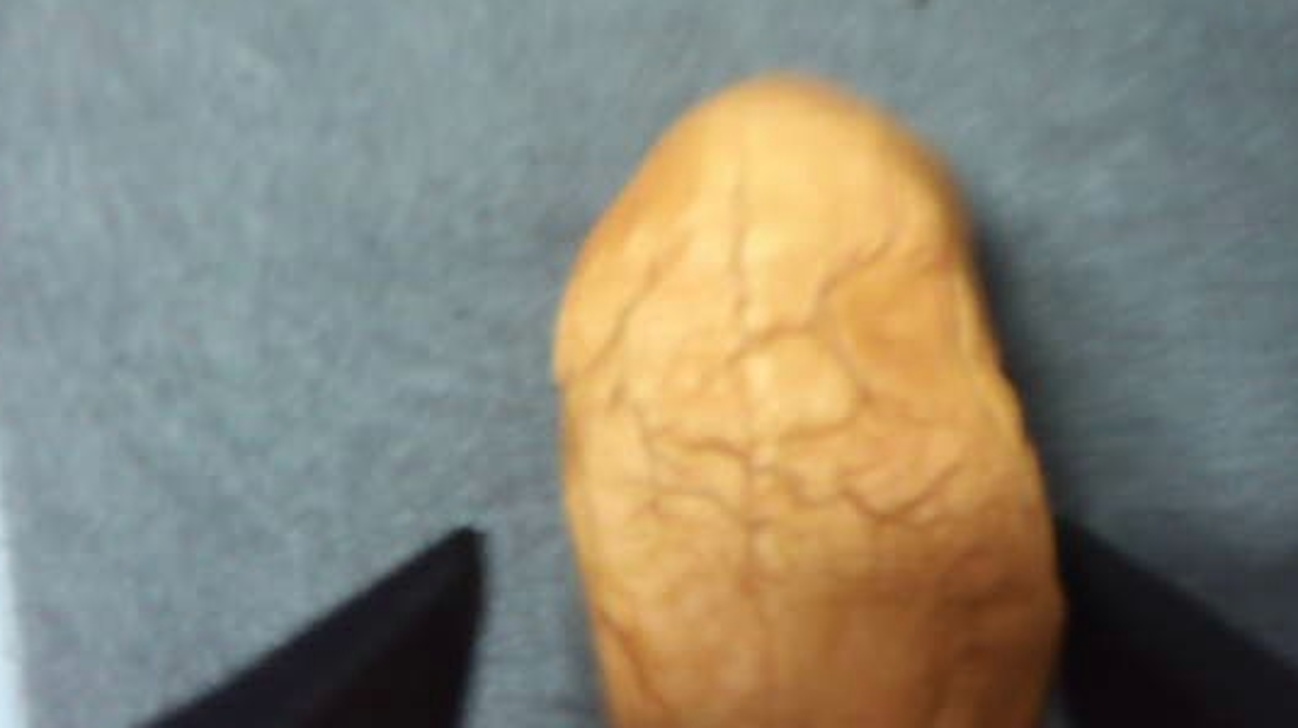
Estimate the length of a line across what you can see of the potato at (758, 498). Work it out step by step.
Physical size ≈ 4.7 cm
Opposite edges: (574, 535), (1028, 444)
Apparent size = √((1028 − 574)² + (535 − 444)²) = 463 px
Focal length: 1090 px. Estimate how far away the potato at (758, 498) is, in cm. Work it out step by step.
Depth = focal length × physical size ÷ apparent size = 1090 × 4.7 ÷ 463 = 11.1 cm
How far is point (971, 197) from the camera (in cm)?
15.8
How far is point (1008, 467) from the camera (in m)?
0.11
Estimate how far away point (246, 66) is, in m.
0.16
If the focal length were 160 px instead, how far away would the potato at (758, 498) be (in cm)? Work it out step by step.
Depth = focal length × physical size ÷ apparent size = 160 × 4.7 ÷ 463 = 1.6 cm
